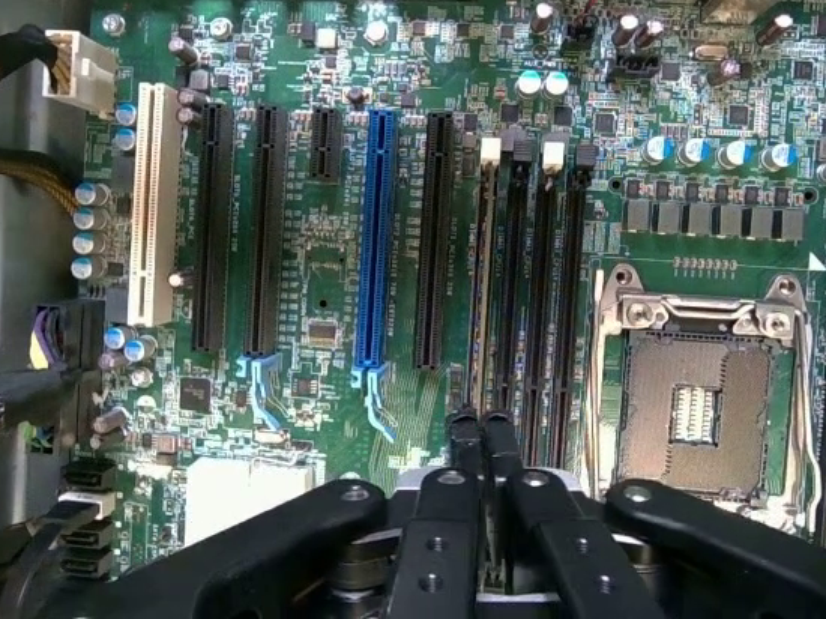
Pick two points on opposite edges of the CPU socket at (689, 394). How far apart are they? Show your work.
Physical size ≈ 7.7 cm
Opposite edges: (588, 389), (810, 402)
Size in pixels = √((810 - 588)² + (402 - 389)²) = 222 px
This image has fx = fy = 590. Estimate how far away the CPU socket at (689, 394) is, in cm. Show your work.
Distance = focal length × physical size / size in pixels = 590 × 7.7 / 222 = 20.5 cm
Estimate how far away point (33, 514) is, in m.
0.22
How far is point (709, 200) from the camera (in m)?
0.21
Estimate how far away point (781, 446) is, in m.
0.21
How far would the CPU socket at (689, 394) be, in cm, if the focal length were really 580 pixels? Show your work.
Distance = focal length × physical size / size in pixels = 580 × 7.7 / 222 = 20.1 cm
